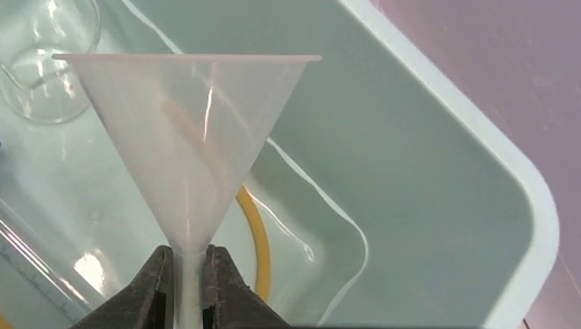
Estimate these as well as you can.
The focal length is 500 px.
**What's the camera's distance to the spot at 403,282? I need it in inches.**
9.2 inches.

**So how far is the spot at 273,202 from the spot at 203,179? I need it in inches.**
7.3 inches.

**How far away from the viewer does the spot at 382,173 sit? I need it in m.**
0.242 meters.

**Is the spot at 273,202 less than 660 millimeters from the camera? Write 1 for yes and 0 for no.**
1

